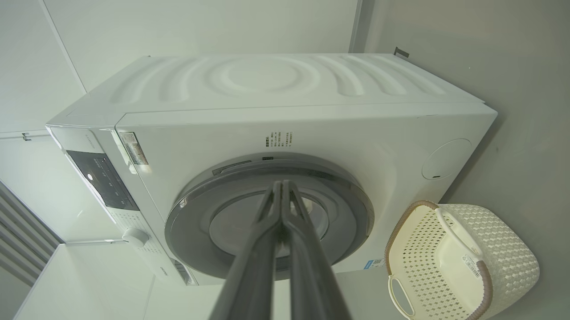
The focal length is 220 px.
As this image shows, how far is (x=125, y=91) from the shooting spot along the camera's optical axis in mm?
415

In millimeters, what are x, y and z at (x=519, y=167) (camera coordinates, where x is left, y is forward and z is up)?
(-454, 403, -19)

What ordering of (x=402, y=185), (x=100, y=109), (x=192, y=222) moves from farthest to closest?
(x=402, y=185) > (x=192, y=222) > (x=100, y=109)

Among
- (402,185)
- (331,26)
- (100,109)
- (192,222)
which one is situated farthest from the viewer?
(331,26)

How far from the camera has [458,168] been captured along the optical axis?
49.3 cm

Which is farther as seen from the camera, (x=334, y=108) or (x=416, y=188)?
(x=416, y=188)

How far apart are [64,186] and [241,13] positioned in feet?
4.089

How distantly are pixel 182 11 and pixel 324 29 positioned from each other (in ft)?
1.675

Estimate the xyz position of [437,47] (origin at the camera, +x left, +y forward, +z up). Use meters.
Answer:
(-0.421, 0.593, 0.305)

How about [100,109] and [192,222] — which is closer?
[100,109]

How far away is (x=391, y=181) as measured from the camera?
0.487 metres

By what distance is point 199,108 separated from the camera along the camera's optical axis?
360 mm

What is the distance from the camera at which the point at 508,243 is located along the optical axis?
37.6 cm

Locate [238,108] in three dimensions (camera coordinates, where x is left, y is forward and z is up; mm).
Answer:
(77, 369, 84)

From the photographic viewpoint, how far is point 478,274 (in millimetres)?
480

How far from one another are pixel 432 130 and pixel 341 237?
12.70 inches

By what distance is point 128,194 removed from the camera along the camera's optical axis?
0.414m

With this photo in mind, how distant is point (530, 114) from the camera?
1.252ft

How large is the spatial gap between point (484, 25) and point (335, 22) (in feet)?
1.621

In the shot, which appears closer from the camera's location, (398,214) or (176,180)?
(176,180)

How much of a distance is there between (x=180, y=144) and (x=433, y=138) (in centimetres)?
46.7

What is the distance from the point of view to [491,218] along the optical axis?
0.427 metres

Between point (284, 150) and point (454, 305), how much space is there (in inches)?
22.76
